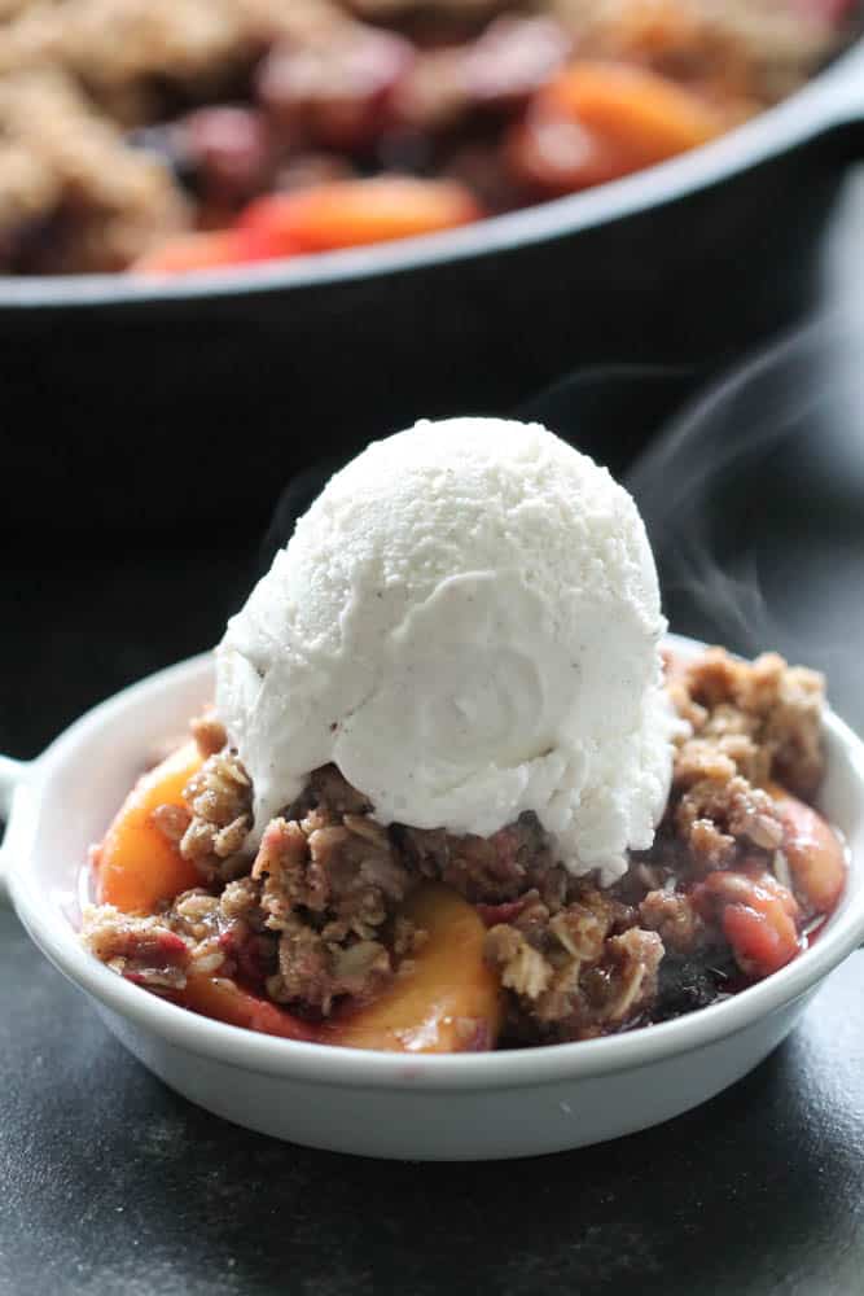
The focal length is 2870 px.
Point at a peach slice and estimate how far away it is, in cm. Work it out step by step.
Position in the image: (432, 988)
Opposite edges: (387, 1051), (479, 916)
Size in pixels = √((479 - 387)² + (1051 - 916)²) = 163 px
Physical size ≈ 2.2 cm
Depth = focal length · physical size / size in pixels = 2870 · 2.2 / 163 = 38.7 cm
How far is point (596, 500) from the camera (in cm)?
40.8
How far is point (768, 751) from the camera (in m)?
0.437
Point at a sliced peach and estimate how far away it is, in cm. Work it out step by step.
Position in the image: (359, 211)
Opposite edges: (242, 224), (473, 201)
Size in pixels = √((473 - 242)² + (224 - 201)²) = 232 px
Physical size ≈ 4.9 cm
Depth = focal length · physical size / size in pixels = 2870 · 4.9 / 232 = 60.6 cm
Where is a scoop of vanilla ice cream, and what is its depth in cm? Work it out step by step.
Position in the image: (461, 644)
Opposite edges: (263, 578), (671, 718)
Size in pixels = √((671 - 263)² + (718 - 578)²) = 431 px
Physical size ≈ 6.0 cm
Depth = focal length · physical size / size in pixels = 2870 · 6.0 / 431 = 40.0 cm
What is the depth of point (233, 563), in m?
0.587
